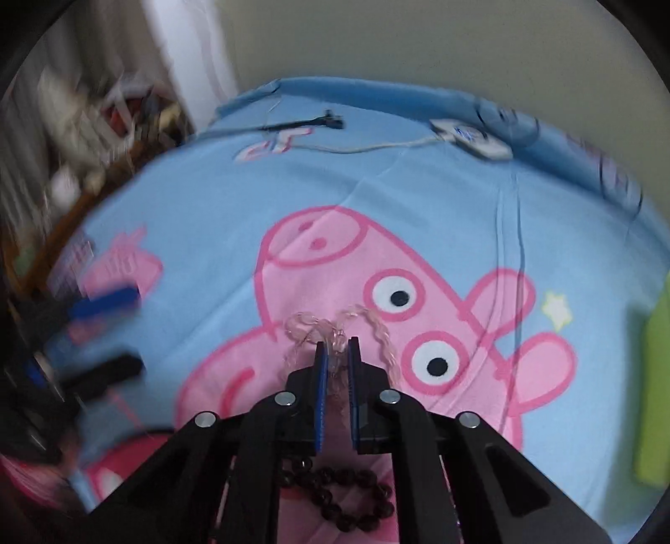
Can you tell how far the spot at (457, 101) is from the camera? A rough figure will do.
23cm

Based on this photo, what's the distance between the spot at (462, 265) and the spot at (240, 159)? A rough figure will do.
27cm

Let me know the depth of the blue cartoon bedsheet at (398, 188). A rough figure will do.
20cm

